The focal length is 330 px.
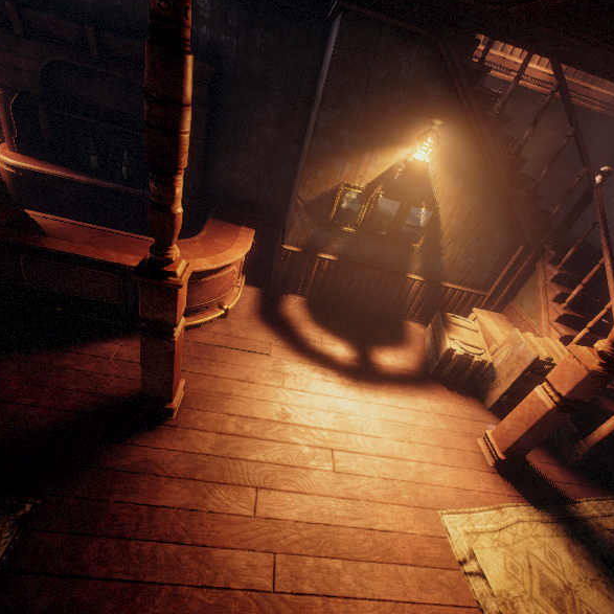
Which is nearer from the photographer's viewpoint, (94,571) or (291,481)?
(94,571)

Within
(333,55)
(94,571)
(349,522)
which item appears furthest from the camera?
(333,55)

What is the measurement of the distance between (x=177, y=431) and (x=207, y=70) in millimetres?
4708

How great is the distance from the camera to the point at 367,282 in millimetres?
5715

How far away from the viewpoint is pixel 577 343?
16.1ft

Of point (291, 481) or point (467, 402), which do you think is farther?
point (467, 402)

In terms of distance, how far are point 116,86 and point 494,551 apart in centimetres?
756

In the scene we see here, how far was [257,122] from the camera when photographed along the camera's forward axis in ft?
18.0

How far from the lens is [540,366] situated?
429 cm

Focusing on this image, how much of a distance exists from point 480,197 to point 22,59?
6.73 meters

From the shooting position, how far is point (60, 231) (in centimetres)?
378

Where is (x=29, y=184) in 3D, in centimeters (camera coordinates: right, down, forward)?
(-430, -189, 510)

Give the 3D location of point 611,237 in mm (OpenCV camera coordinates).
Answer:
(5151, -1164, 5844)

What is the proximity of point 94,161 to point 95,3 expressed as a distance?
2056mm

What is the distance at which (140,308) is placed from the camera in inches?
102

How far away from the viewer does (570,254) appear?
5039 mm

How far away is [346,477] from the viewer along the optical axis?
132 inches

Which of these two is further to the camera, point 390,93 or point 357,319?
point 357,319

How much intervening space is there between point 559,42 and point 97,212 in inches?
248

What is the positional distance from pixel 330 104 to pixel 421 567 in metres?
5.03

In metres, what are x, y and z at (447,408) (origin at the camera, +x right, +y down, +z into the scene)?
(1.89, 1.38, 4.57)

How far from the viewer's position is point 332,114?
170 inches

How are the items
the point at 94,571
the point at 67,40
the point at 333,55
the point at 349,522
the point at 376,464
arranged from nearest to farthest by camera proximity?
the point at 94,571, the point at 349,522, the point at 376,464, the point at 333,55, the point at 67,40
